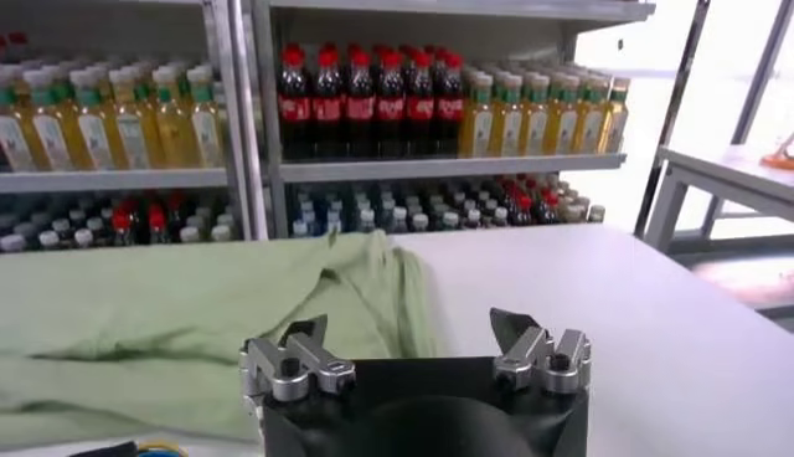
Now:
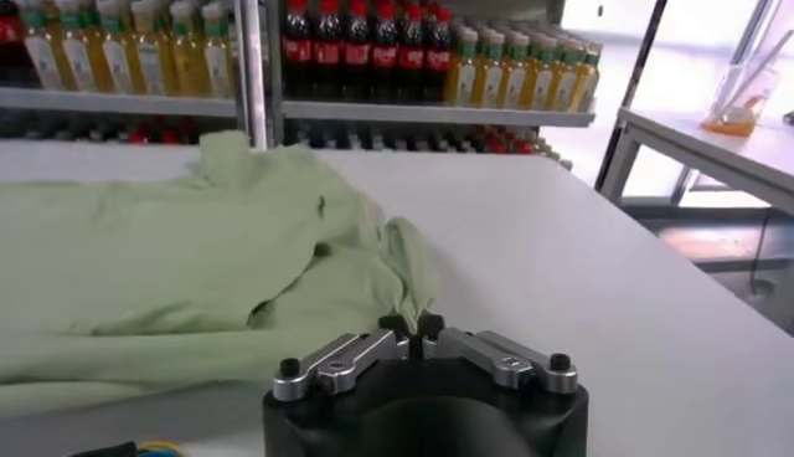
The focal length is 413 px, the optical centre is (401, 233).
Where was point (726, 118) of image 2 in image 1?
[790, 152]
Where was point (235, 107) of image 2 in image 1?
[226, 175]
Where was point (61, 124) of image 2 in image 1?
[38, 205]
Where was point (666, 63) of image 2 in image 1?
hidden
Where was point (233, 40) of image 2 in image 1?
[223, 103]
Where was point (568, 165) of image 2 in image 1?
[600, 212]
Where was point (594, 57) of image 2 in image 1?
[621, 93]
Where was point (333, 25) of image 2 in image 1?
[332, 79]
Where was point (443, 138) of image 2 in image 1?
[459, 191]
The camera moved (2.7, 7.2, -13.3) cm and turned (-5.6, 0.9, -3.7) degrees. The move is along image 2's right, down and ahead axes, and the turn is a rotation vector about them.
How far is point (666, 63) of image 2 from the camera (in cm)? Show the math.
Same point in image 1: hidden, so can't triangulate
Estimated depth ~ 182.3 cm
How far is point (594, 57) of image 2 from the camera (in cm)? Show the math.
Same point in image 1: (621, 93)
Lens distortion: small
Without the rotation = (621, 93) rotated by (5.6, -0.9, 3.7) degrees = (631, 63)
Shift in x = 631 - 594 = 37 px
Pixels from centre = 631 - 401 = 230 px
Depth = (focal length * move right - pixels from centre * move ahead) / shift = (413 * 2.7 - 230 * (-13.3)) / 37 = (1115.1 - (-3059)) / 37 = 4174.1 / 37 = 112.8 cm
